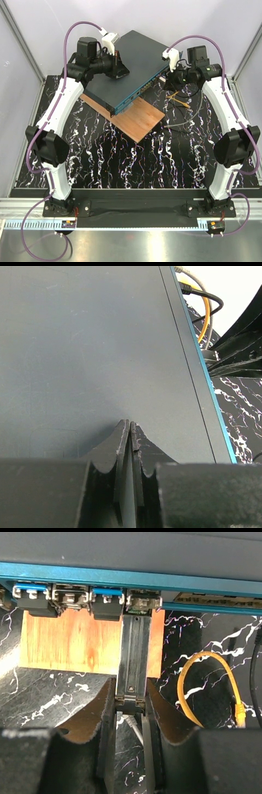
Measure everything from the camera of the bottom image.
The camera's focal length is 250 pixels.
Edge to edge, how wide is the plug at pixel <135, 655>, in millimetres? 12 mm.
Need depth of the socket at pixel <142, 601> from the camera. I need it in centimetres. 10.1 cm.
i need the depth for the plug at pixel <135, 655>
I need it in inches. 4.6 in.
